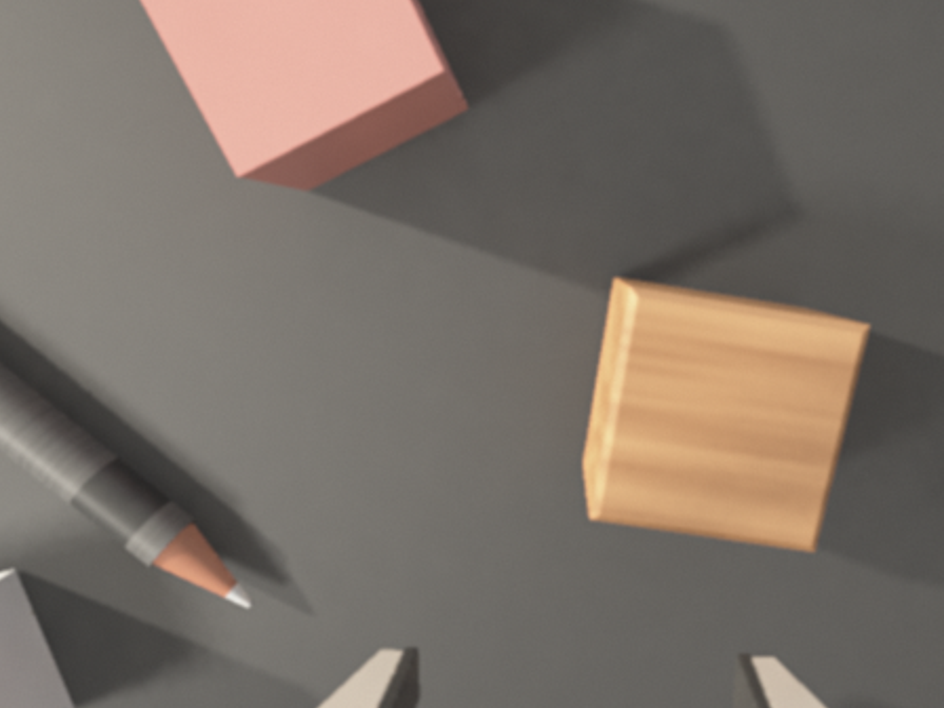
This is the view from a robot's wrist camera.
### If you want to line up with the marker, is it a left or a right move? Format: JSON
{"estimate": "left"}

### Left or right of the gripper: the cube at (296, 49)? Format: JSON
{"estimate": "left"}

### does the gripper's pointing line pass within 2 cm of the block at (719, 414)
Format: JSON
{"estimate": false}

